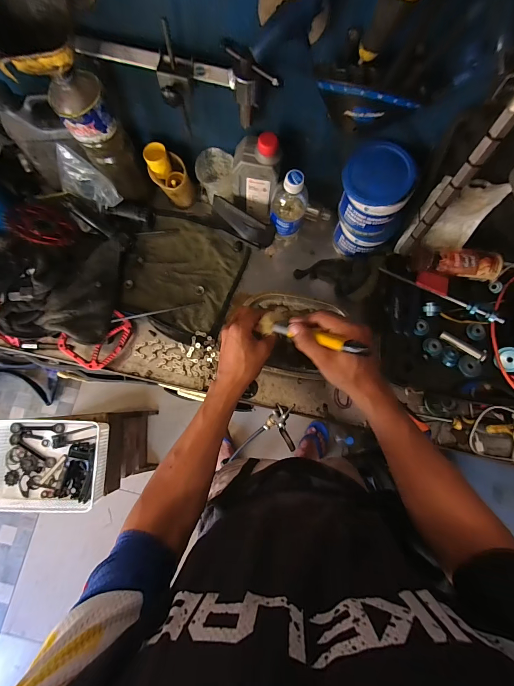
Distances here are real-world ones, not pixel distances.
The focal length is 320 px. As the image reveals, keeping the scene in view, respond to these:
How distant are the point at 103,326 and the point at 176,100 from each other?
362 mm

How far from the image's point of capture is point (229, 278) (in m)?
0.627

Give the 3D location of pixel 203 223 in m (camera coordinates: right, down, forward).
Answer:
(-0.110, -0.245, 0.651)

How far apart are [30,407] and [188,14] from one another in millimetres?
1573

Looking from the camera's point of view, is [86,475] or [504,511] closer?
[504,511]

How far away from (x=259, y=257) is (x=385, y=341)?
0.966ft

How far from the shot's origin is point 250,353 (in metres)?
0.465

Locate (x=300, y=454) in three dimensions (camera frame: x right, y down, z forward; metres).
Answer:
(0.185, 0.470, 1.337)

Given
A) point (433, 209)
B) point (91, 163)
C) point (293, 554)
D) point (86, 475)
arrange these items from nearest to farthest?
point (293, 554) → point (433, 209) → point (91, 163) → point (86, 475)

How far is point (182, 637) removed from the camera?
21.0cm

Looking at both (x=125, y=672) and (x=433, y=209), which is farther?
(x=433, y=209)

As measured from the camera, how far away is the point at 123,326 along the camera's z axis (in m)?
0.578

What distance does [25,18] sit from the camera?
0.371 meters

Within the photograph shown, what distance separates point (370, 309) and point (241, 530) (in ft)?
1.527

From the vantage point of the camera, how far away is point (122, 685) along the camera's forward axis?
0.187 metres

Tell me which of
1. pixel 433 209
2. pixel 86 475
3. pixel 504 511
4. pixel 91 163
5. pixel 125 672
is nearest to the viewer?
pixel 125 672

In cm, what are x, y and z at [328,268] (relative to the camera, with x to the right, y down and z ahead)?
(14.2, -14.6, 62.3)

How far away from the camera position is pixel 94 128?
17.98 inches

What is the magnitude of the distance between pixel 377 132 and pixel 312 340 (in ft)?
1.069

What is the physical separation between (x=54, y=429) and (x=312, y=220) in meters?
0.977

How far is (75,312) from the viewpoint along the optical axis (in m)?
0.550

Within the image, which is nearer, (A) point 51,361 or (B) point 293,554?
(B) point 293,554

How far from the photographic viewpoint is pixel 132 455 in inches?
47.71
